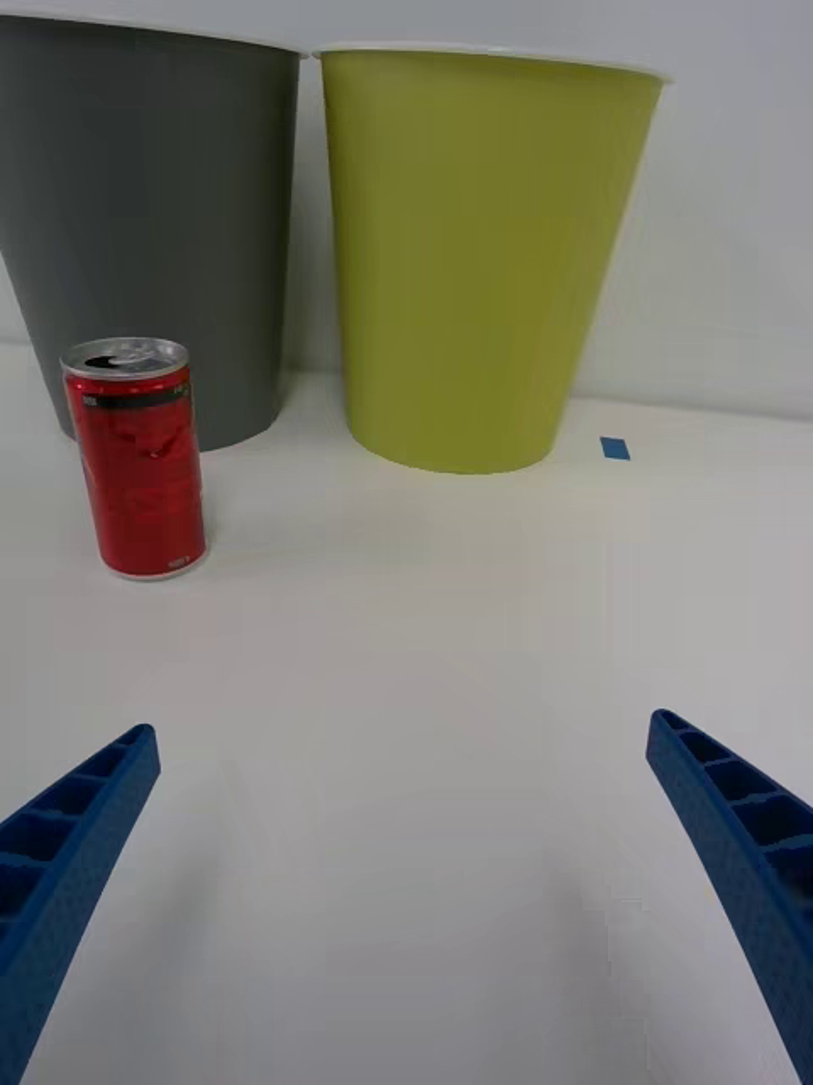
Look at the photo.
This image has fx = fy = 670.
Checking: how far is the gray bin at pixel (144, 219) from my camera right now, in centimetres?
35.1 cm
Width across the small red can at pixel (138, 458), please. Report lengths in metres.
0.050 m
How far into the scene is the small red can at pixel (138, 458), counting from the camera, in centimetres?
28.6 cm
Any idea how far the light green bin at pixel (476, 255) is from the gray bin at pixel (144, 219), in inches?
7.0 in
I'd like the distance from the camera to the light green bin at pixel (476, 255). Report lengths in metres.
0.361 m
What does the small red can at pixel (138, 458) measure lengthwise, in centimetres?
11.2 cm
